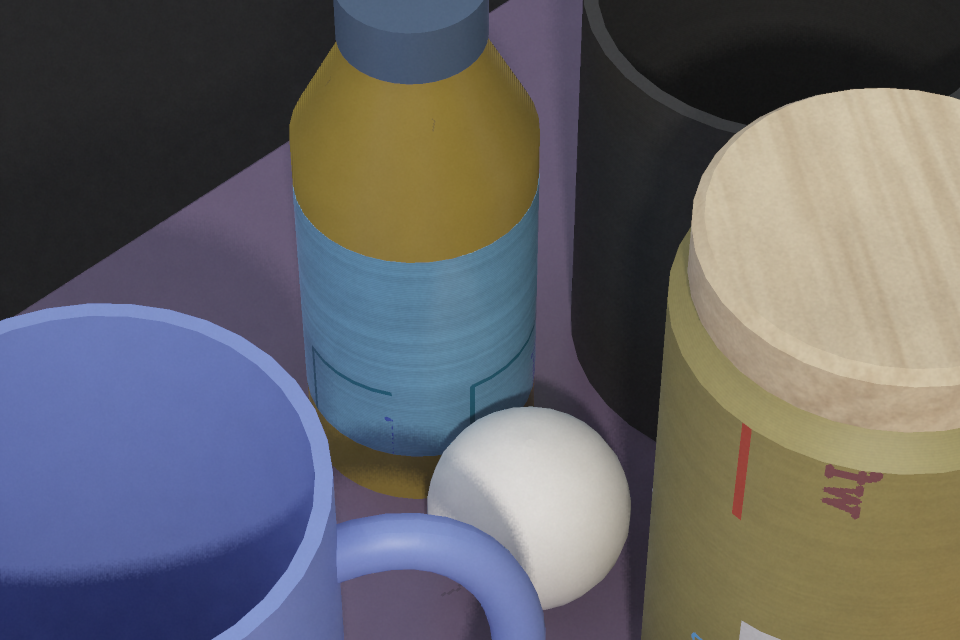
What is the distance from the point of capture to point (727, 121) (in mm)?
514

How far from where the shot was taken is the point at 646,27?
58.6 cm

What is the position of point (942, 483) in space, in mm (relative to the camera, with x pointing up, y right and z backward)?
(-26, 74, -421)

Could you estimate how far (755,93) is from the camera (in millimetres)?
616

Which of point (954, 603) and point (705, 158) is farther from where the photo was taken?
point (705, 158)

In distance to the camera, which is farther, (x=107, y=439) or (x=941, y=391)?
(x=107, y=439)

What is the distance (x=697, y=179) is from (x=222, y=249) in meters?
0.150

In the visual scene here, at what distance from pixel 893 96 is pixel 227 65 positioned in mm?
697

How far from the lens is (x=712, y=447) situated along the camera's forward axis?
17.23 inches

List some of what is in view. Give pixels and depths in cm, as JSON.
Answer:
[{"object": "bottle", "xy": [414, 236], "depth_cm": 51.8}]

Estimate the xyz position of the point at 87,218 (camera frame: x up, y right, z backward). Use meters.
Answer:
(0.043, -0.166, -1.108)

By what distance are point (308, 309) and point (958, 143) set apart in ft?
0.545

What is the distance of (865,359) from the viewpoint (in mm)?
408

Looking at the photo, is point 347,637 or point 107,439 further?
point 347,637

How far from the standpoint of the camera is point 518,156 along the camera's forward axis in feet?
1.709

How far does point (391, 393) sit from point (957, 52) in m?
0.144

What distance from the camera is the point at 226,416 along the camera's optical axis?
47.3 centimetres

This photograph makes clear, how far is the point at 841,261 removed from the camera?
0.422m
